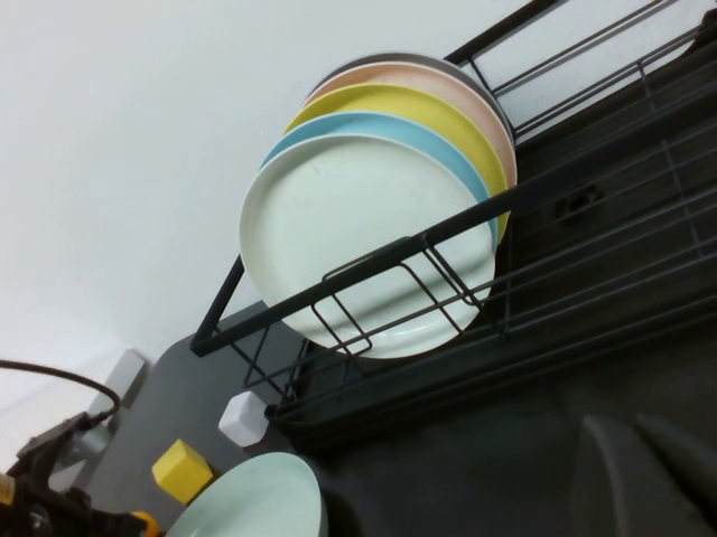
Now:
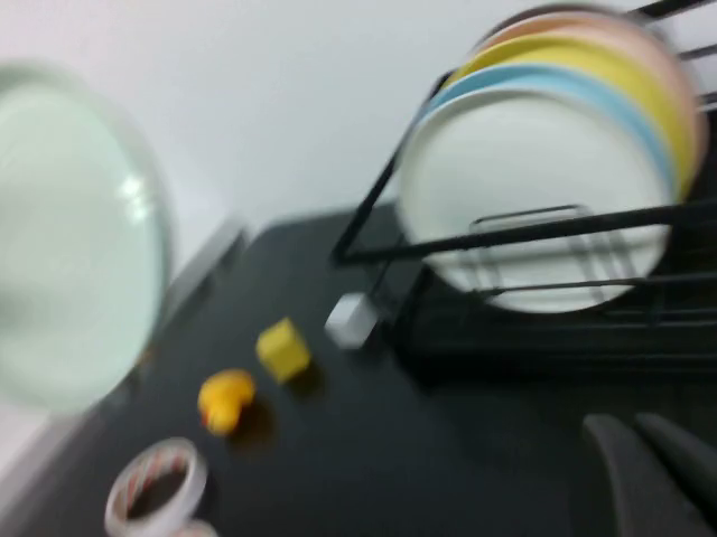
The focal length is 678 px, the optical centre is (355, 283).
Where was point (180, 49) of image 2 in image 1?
[34, 204]
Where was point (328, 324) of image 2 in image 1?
[221, 429]
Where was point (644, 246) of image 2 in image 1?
[482, 261]
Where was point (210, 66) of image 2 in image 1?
[66, 213]
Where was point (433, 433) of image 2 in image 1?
[336, 507]
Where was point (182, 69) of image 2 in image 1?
[40, 224]
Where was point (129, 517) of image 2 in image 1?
out of view
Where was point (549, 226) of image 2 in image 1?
[374, 259]
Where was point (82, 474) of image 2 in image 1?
out of view
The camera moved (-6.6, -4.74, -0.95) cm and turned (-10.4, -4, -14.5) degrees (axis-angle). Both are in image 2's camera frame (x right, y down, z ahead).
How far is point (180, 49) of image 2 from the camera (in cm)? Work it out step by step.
Match in image 1: (34, 204)
Lens distortion: small
With the camera's turn undone = (34, 204) rotated by (10.4, 4, 14.5) degrees = (122, 6)
Disparity in x = 122 - 180 = -58 px
Pixels from centre = 122 - 355 = -233 px
Depth = (focal length * move right - pixels from centre * move ahead) / disparity = (678 * (-6.6) - (-233) * (-0.95)) / (-58) = (-4474.8 - 221.35) / (-58) = -4696.15 / (-58) = 81.0 cm
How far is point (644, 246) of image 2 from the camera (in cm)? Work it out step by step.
Match in image 1: (482, 261)
Lens distortion: small
With the camera's turn undone = (482, 261) rotated by (10.4, 4, 14.5) degrees = (552, 176)
Disparity in x = 552 - 644 = -92 px
Pixels from centre = 552 - 355 = 197 px
Depth = (focal length * move right - pixels from centre * move ahead) / disparity = (678 * (-6.6) - 197 * (-0.95)) / (-92) = (-4474.8 - (-187.15)) / (-92) = -4287.65 / (-92) = 46.6 cm
